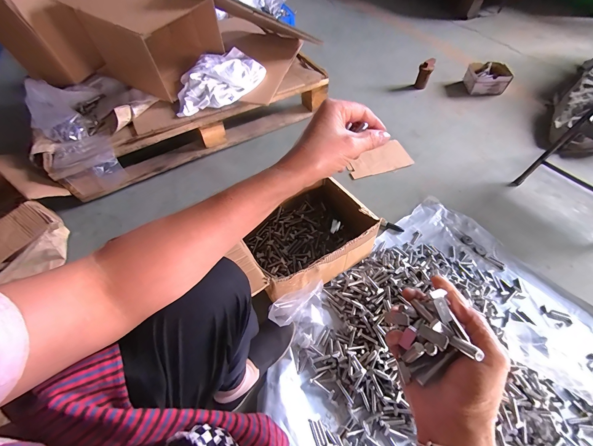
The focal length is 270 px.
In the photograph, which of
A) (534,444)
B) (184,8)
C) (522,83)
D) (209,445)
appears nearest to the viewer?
(209,445)

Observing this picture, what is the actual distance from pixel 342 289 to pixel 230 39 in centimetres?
127.3

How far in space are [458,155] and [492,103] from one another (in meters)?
0.456

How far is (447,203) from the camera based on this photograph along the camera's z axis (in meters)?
0.925

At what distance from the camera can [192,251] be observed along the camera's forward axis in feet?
0.815

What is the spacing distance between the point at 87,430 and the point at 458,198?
1.074m

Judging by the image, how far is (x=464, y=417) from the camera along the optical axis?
0.656 ft

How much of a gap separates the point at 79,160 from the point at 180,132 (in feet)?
1.079

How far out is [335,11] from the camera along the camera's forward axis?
148.5cm

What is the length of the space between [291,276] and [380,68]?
1454 mm

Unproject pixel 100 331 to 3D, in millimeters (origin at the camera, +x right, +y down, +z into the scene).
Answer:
(-171, 94, 231)

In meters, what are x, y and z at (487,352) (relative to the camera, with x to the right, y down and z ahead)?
(0.154, 0.104, 0.215)

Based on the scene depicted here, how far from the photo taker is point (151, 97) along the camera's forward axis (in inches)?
39.42

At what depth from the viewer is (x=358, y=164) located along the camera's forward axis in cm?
103.7

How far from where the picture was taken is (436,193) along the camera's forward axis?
953 millimetres

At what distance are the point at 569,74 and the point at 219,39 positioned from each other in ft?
5.720

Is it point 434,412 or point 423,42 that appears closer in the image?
point 434,412

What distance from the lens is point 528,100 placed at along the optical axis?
49.75 inches

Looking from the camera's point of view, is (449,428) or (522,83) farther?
(522,83)

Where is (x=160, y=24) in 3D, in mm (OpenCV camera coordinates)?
(-456, -662, 886)

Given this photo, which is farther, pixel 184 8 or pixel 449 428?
pixel 184 8

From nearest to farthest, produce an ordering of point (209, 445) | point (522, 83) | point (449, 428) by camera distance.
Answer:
point (449, 428), point (209, 445), point (522, 83)

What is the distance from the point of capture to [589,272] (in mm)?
777
